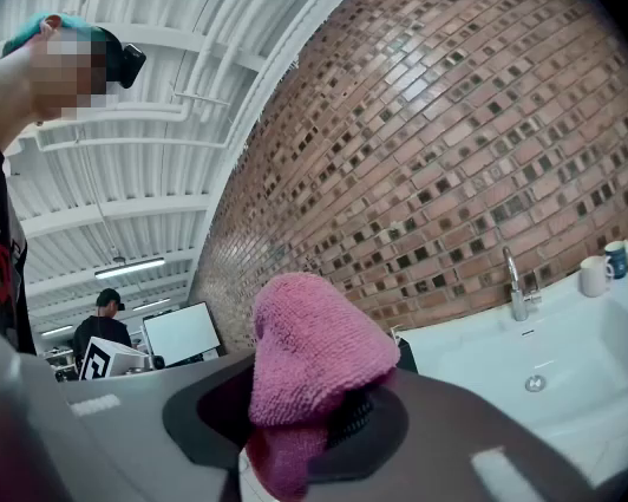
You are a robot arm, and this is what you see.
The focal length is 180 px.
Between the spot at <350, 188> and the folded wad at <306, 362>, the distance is 87 centimeters.
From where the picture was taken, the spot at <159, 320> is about 231 centimeters away.
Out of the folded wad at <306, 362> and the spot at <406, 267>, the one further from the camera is the spot at <406, 267>.
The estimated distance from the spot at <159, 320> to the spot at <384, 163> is 375 centimeters.
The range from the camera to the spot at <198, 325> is 271 centimeters.
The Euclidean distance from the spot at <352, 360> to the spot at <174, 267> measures 486 centimeters.
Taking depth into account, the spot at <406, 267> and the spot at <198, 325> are 345 centimeters apart.
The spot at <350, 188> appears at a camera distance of 84 centimeters.
